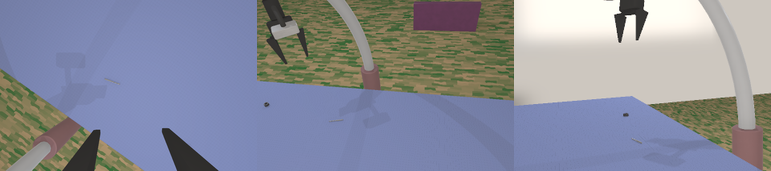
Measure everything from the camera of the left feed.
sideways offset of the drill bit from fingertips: left 4.0 cm
